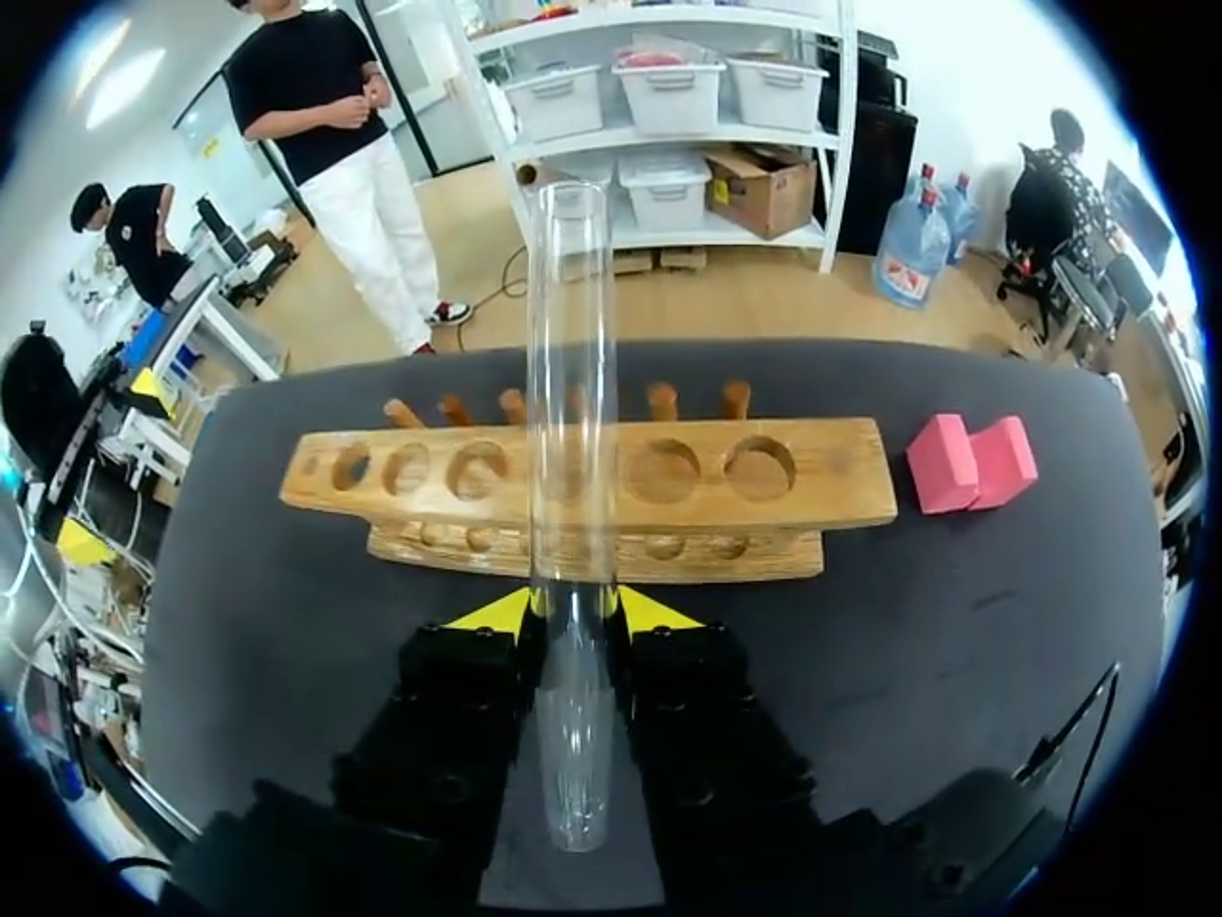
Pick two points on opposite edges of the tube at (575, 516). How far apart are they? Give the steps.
True size ≈ 2.0 cm
Edges: (529, 516), (613, 516)
Size in the image = 613 − 529 = 84 px
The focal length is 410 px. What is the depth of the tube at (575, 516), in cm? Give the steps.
Distance = focal length × true size / size in the image = 410 × 2.0 / 84 = 9.8 cm
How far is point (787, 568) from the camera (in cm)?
16.0
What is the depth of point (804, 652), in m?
0.150
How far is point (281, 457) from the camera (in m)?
0.275
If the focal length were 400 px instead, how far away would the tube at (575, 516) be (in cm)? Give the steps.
Distance = focal length × true size / size in the image = 400 × 2.0 / 84 = 9.5 cm
